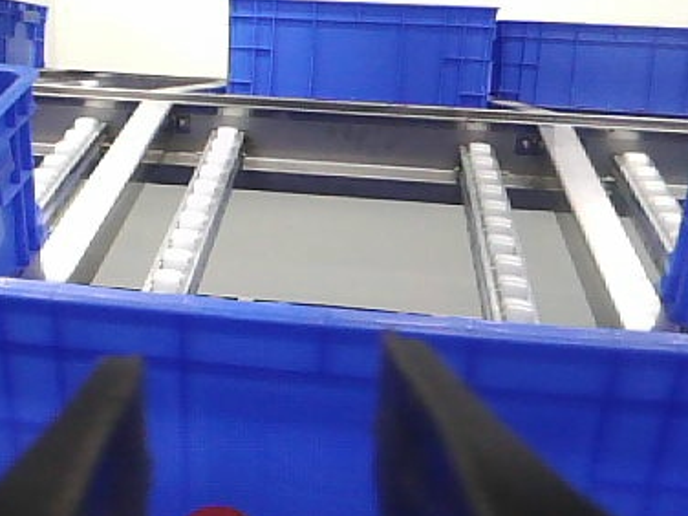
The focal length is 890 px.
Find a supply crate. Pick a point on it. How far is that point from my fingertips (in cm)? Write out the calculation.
Where the fingertips would meet: at (261, 413), depth ≈ 11.7 cm
Supply crate: at (381, 52), depth ≈ 134.8 cm
Ahead = object depth − fingertip depth = 134.8 − 11.7 = 123.1 cm
Right of the fingertips ≈ 18.8 cm
Down from the fingertips ≈ -20.9 cm
Total distance = √(ahead² + right² + down²) = √(123.1² + 18.8² + (-20.9)²) = 126.3 cm
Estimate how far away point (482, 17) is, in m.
1.331
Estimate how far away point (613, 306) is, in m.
0.696
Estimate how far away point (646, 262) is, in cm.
87.6
